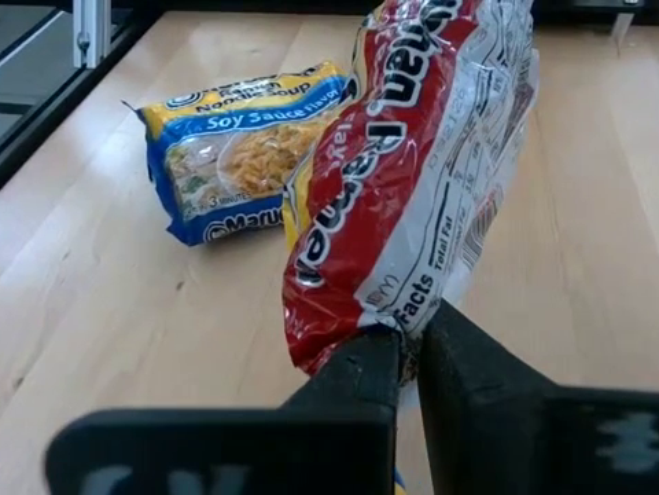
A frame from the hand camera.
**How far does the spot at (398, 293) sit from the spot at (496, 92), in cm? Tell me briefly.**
5.1 centimeters or so.

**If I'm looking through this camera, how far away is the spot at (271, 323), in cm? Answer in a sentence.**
Its depth is about 20.7 centimeters.

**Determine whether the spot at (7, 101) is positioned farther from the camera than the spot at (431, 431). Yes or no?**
Yes.

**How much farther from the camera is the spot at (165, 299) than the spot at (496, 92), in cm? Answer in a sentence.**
The gap is 12.3 centimeters.

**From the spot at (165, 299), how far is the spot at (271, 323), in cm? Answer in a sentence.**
It comes to 5.5 centimeters.

